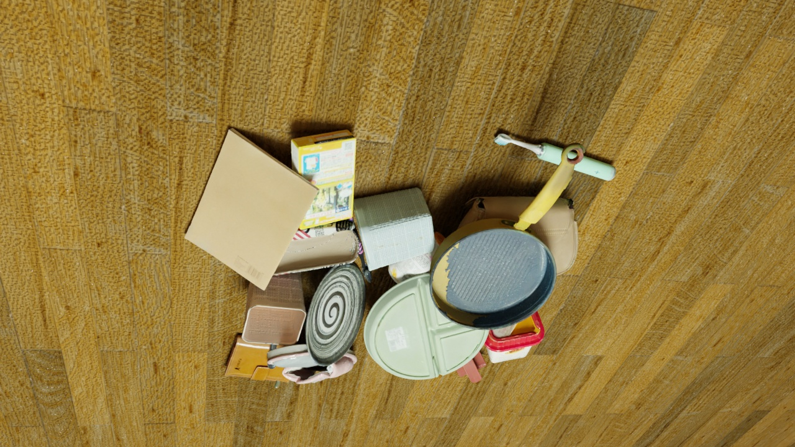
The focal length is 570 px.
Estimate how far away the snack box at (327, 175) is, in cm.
82.4
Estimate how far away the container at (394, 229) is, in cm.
89.2
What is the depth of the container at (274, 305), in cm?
93.9
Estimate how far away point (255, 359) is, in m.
1.089
